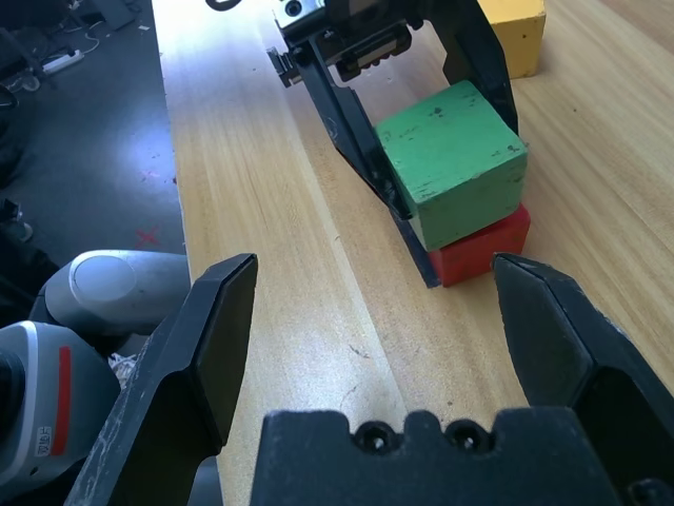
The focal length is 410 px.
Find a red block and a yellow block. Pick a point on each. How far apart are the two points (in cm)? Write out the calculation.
Red block: at (479, 248), depth ≈ 18.5 cm
Yellow block: at (515, 37), depth ≈ 24.6 cm
Difference in the image plane ≈ 13.5 cm
Depth difference = 24.6 - 18.5 = 6.1 cm
Total distance = √(difference in the image plane² + depth difference²) = √(13.5² + 6.1²) = 14.8 cm
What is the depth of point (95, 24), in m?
2.351
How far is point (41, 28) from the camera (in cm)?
224.7
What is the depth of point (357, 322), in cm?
21.3
